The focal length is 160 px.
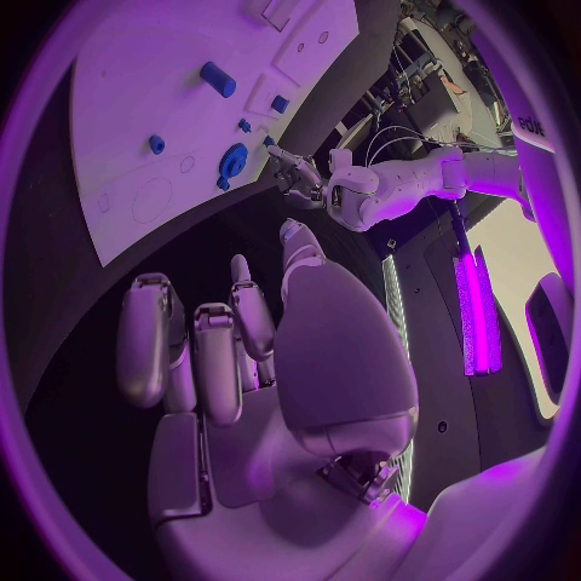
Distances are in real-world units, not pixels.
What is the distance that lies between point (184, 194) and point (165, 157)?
83 mm

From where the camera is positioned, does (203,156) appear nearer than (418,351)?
Yes

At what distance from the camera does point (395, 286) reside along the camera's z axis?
6.493 feet

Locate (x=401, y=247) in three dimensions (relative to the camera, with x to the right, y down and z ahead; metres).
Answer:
(1.938, -0.577, 2.318)

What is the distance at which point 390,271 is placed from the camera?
2242mm

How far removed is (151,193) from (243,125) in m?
0.154

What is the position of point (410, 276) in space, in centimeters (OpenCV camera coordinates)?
(167.1, -14.7, 181.3)

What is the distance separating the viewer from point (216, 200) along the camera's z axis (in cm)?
32.7

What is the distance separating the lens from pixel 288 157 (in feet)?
0.979

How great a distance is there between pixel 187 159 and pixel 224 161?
7.6 cm

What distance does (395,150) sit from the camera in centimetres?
162.3

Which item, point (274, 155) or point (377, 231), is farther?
point (377, 231)

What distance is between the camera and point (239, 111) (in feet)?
0.574

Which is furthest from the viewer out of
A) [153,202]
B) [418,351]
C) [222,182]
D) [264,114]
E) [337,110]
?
[418,351]

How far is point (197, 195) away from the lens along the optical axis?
24.7 cm

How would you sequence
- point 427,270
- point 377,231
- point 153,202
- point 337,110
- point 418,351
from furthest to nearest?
point 377,231 > point 427,270 > point 418,351 > point 337,110 > point 153,202

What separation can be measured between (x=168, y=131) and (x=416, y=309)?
2.096 metres

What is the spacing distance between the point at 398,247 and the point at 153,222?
3.033 m

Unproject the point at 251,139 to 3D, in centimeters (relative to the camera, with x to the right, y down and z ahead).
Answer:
(-6.4, -22.3, 25.0)

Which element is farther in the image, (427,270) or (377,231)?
(377,231)

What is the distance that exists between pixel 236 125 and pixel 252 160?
0.123 m

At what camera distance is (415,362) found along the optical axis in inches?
45.73

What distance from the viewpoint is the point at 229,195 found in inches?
14.38
